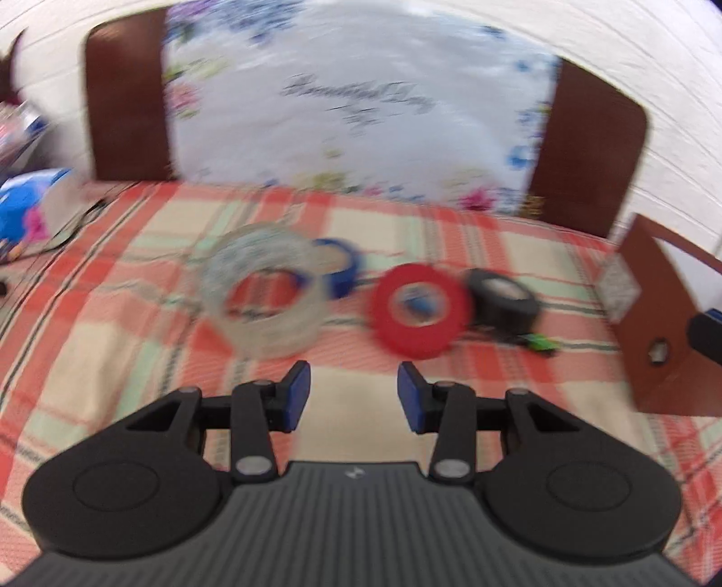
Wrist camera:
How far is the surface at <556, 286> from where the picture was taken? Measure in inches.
That's 12 inches.
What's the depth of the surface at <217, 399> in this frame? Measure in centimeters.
The surface at <217, 399> sits about 9 centimeters away.
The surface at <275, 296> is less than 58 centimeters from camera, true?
Yes
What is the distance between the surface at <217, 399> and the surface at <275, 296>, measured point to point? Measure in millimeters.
Best guess: 164 millimeters.
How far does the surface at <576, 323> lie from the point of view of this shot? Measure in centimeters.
The camera is 27 centimeters from the surface at <576, 323>.
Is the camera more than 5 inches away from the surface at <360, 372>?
Yes
